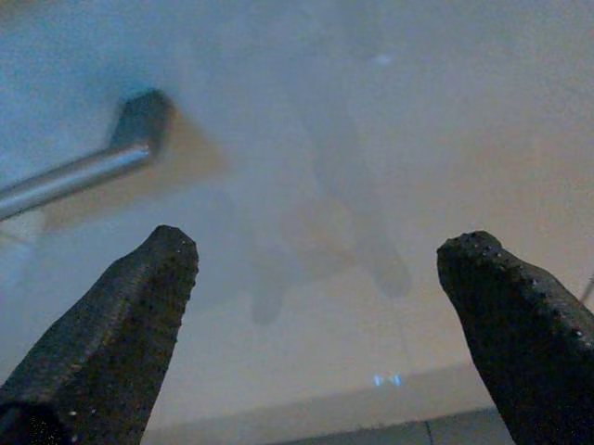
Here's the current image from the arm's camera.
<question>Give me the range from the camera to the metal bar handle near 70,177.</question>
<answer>About 12.4 centimetres.</answer>
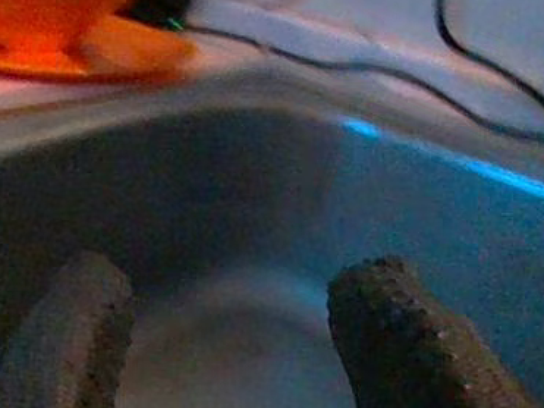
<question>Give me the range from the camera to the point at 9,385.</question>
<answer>About 6.2 centimetres.</answer>
